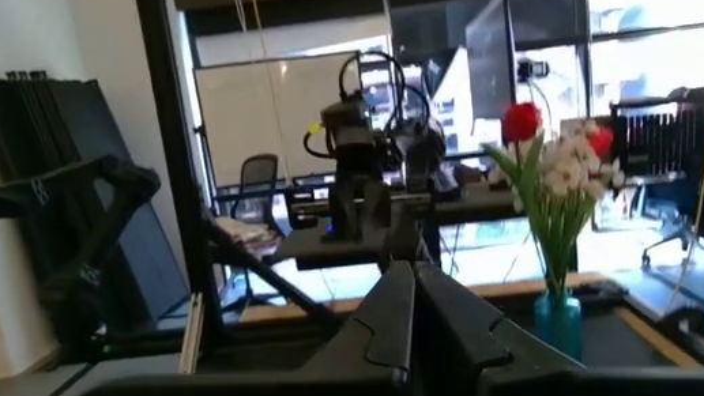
- Depth reading at the spot at (217,4)? Reply in plain English.
- The picture puts the spot at (217,4) at a depth of 3.51 metres.
- Does the spot at (132,25) lie beyond 6 metres of the camera?
- no
- How far is the spot at (443,8) from me, looking through this camera? Reply in plain English.
- The camera is separated from the spot at (443,8) by 3.43 metres.
